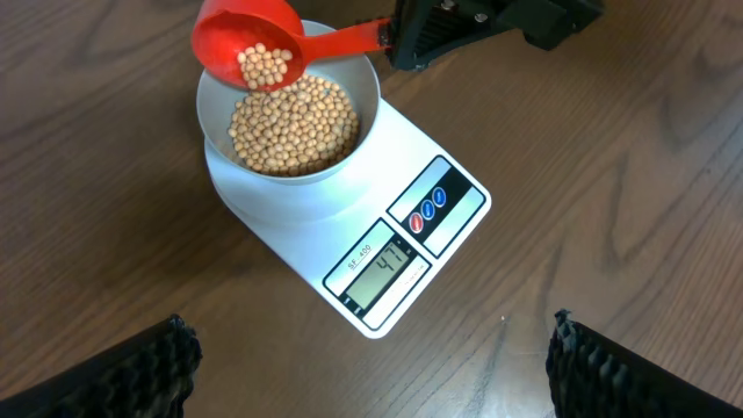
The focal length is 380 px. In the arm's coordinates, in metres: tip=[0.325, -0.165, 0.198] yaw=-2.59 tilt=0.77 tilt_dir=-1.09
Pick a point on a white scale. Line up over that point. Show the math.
White scale: at (367, 228)
Going straight down, the gripper lands at: (354, 333)
Error right in the image ≈ 0.007 m
Error up in the image ≈ 0.078 m
Image right, in the arm's axes = (cos(yaw), sin(yaw)) = (cos(-2.59), sin(-2.59)) = (-0.852, -0.524)
Image up, in the arm's axes = (-sin(yaw), cos(yaw)) = (0.524, -0.852)
Move = error right * image right + error up * image up = 0.007 * (-0.852, -0.524) + 0.078 * (0.524, -0.852) = (0.035, -0.070) m
Goal = tip + move = (0.325, -0.165) + (0.035, -0.070) = (0.360, -0.235) m
Length of the move = sqrt(0.035^2 + (-0.070)^2) = 0.078 m
Lined up to begin with (within 0.02 m)? 0.078 >= 0.02, so no
